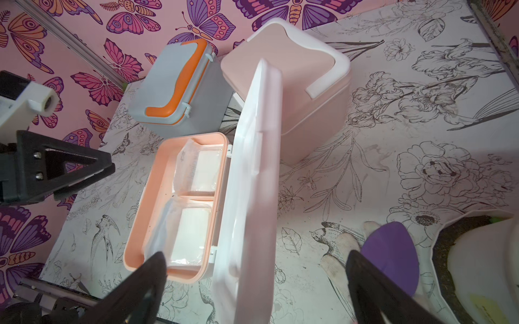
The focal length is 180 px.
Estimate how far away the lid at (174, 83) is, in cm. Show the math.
Real size ~ 21.6 cm
Edge pixels: (152, 122), (200, 39)
Size in pixels = sqrt((200 - 152)**2 + (122 - 39)**2) = 96 px
Depth = focal length * real size / size in pixels = 180 * 21.6 / 96 = 40.5 cm
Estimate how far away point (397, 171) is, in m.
0.320
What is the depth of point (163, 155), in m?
0.381
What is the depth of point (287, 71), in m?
0.295
